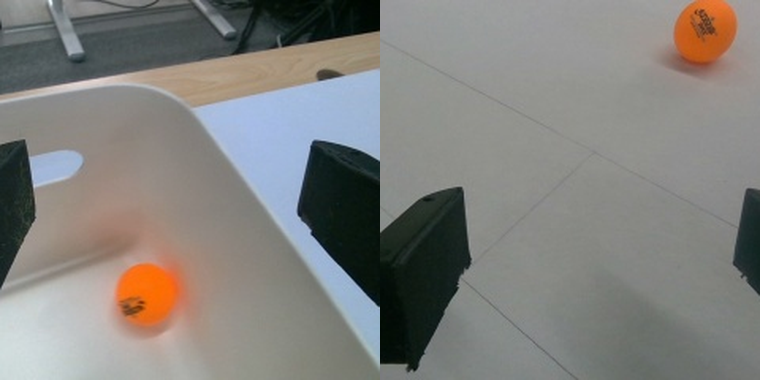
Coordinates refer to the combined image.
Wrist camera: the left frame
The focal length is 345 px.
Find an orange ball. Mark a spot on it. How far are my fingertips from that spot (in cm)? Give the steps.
Where the fingertips would meet: at (160, 175), depth: about 10.8 cm
Orange ball: at (148, 292), depth: about 22.6 cm
Forward = object depth - fingertip depth = 22.6 - 10.8 = 11.8 cm
Right of the fingertips: about -0.3 cm
Down from the fingertips: about 7.2 cm
Straight-line distance = sqrt(forward^2 + right^2 + down^2) = sqrt(11.8^2 + (-0.3)^2 + 7.2^2) = 13.8 cm
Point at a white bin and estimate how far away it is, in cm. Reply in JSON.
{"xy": [254, 238], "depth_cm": 14.1}
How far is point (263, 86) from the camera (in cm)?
45.5
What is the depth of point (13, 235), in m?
0.090
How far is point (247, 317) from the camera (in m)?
0.162
